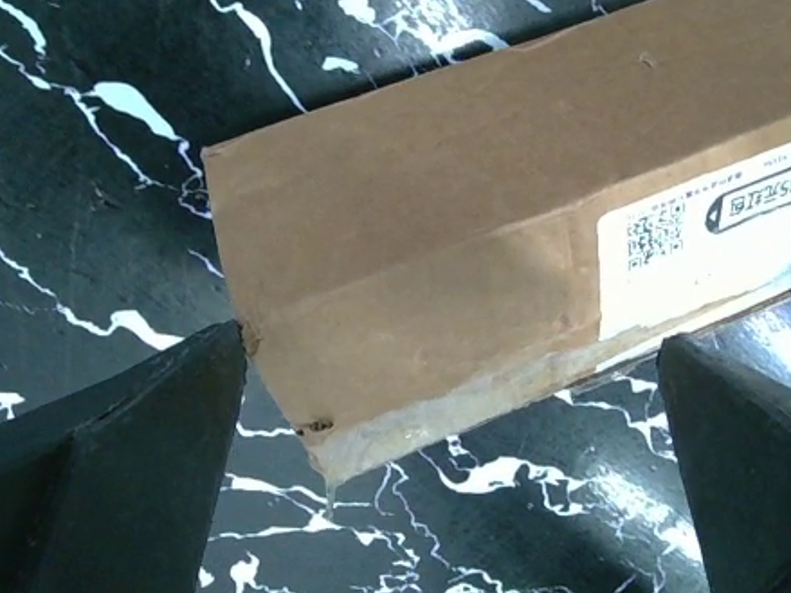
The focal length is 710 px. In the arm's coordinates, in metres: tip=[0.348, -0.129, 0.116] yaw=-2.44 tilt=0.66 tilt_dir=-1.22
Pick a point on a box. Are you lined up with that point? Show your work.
Box: at (449, 240)
Spot straight below the gripper: (446, 330)
Offset right in the image ≈ 0.000 m
Offset up in the image ≈ 0.021 m
Image right, in the arm's axes = (cos(yaw), sin(yaw)) = (cos(-2.44), sin(-2.44)) = (-0.764, -0.645)
Image up, in the arm's axes = (-sin(yaw), cos(yaw)) = (0.645, -0.764)
Move = offset right × image right + offset up × image up = 0.000 × (-0.764, -0.645) + 0.021 × (0.645, -0.764) = (0.014, -0.016) m
New position = tip + move = (0.348, -0.129) + (0.014, -0.016) = (0.362, -0.145) m
Distance to move = √(0.014² + (-0.016)²) = 0.021 m
Lined up (within 0.02 m)? 0.021 ≥ 0.02, so no
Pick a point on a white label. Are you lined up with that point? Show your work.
White label: at (748, 226)
Spot straight below the gripper: (446, 330)
Offset right in the image ≈ 0.084 m
Offset up in the image ≈ 0.018 m
Image right, in the arm's axes = (cos(yaw), sin(yaw)) = (cos(-2.44), sin(-2.44)) = (-0.764, -0.645)
Image up, in the arm's axes = (-sin(yaw), cos(yaw)) = (0.645, -0.764)
Move = offset right × image right + offset up × image up = 0.084 × (-0.764, -0.645) + 0.018 × (0.645, -0.764) = (-0.053, -0.068) m
New position = tip + move = (0.348, -0.129) + (-0.053, -0.068) = (0.295, -0.197) m
Distance to move = √((-0.053)² + (-0.068)²) = 0.086 m
Lined up (within 0.02 m)? 0.086 ≥ 0.02, so no
